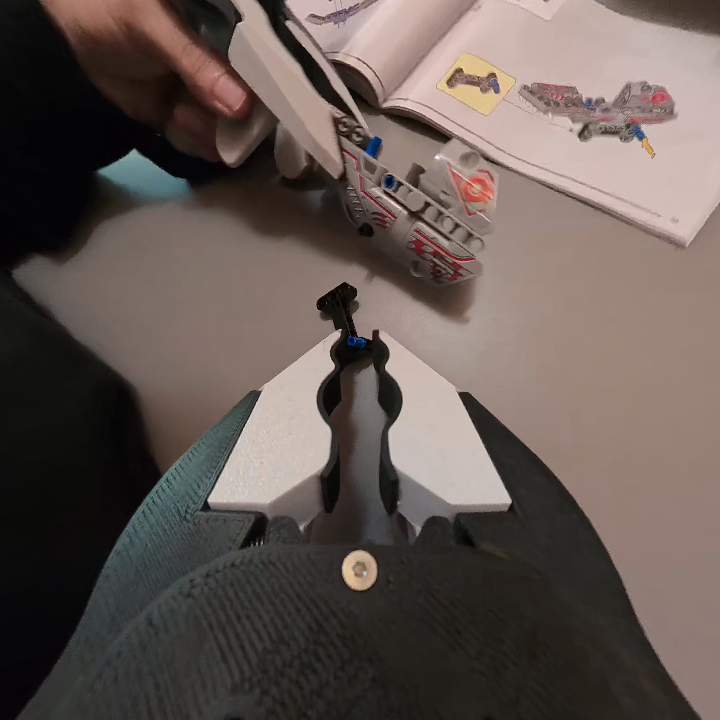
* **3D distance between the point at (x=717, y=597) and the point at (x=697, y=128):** 224mm
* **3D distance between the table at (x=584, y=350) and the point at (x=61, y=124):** 321mm
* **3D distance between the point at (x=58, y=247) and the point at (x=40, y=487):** 199mm
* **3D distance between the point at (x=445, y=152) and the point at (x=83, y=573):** 228mm
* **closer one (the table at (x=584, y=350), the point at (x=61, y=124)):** the table at (x=584, y=350)
